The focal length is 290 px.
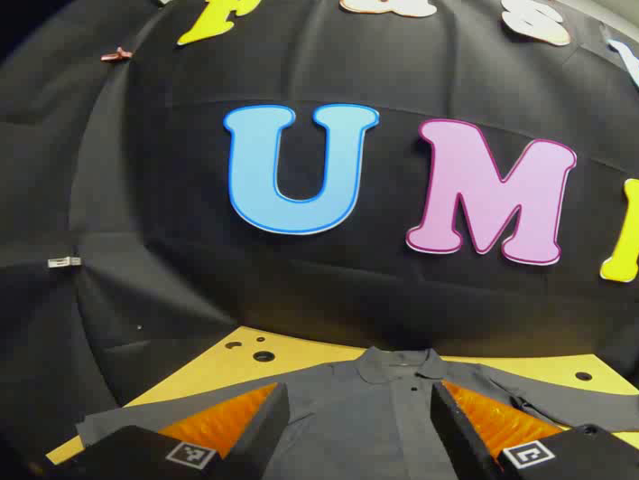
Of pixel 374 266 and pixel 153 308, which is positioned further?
pixel 153 308

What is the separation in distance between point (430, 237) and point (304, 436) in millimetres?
482

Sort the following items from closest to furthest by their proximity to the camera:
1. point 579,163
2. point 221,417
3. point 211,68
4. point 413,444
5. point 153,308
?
1. point 221,417
2. point 413,444
3. point 579,163
4. point 211,68
5. point 153,308

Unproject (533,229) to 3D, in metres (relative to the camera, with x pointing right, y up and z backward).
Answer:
(0.438, 0.035, -0.478)

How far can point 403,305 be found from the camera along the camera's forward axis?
617mm

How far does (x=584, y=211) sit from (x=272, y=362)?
79.8cm

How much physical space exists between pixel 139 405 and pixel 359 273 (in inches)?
22.22

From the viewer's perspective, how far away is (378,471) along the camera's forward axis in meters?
0.27

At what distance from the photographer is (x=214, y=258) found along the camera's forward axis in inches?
27.82

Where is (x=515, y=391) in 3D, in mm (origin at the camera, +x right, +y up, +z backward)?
(387, -346, -405)

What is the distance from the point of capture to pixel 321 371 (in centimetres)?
56.0

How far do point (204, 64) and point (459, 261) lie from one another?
855 millimetres

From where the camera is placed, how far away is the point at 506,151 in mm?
473

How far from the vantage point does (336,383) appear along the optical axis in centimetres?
52.3

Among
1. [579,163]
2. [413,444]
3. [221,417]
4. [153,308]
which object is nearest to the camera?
[221,417]

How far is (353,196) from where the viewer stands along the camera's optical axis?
0.57 meters

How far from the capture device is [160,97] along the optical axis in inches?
25.44

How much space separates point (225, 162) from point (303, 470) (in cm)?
69.1

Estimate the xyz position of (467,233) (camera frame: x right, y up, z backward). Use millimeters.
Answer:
(298, 19, -532)

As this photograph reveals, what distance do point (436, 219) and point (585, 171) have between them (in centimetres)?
37.2

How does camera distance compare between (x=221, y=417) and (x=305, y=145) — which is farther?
(x=305, y=145)

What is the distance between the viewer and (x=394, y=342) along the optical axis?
64.7 cm
